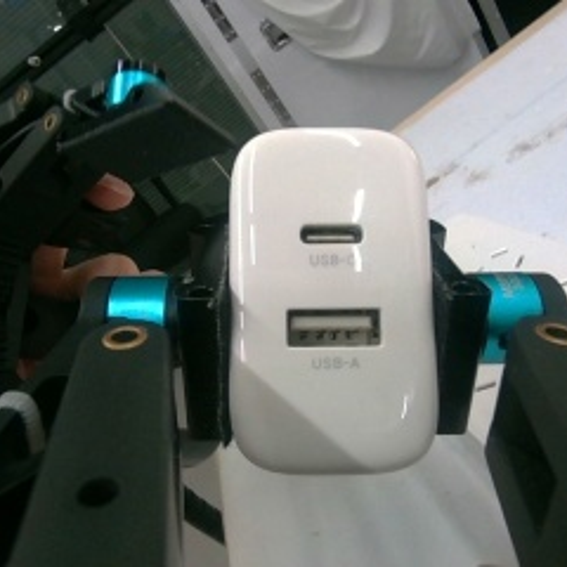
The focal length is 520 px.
[INFO] width of the white USB charger seen at <334, 320> in scene: 3 centimeters
[INFO] the white USB charger seen at <334, 320> maximum length: 6 centimeters
[INFO] the white USB charger seen at <334, 320> camera distance: 9 centimeters
